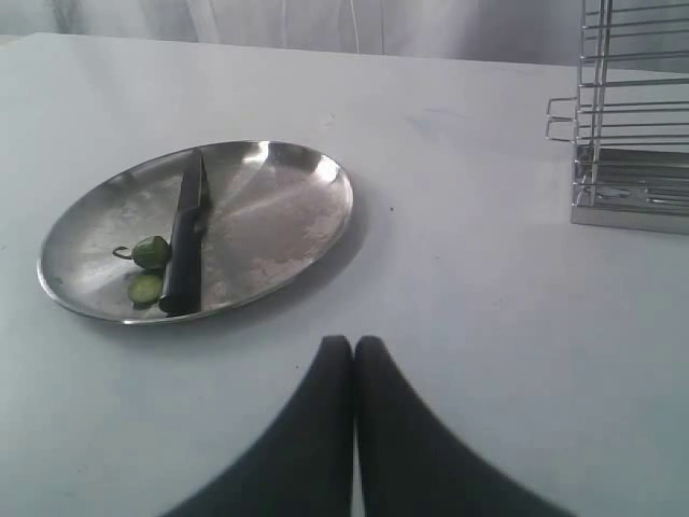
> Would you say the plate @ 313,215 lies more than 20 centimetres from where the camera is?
Yep.
